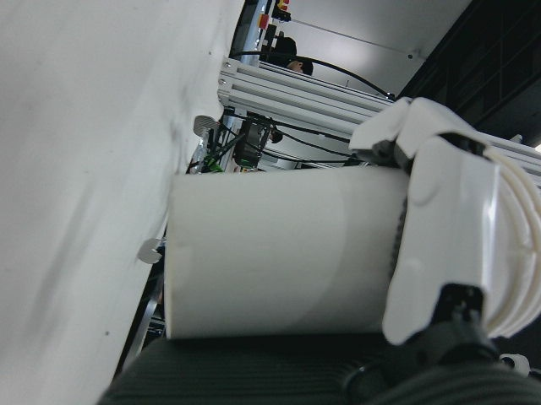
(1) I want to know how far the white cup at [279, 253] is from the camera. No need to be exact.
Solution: Approximately 10 centimetres.
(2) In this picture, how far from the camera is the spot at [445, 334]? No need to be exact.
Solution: Approximately 7 centimetres.
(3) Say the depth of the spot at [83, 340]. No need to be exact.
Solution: Approximately 30 centimetres.
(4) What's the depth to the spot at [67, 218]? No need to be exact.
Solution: Approximately 21 centimetres.
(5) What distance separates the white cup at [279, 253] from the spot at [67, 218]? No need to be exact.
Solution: Approximately 16 centimetres.
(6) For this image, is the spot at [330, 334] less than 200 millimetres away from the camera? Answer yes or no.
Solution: Yes.
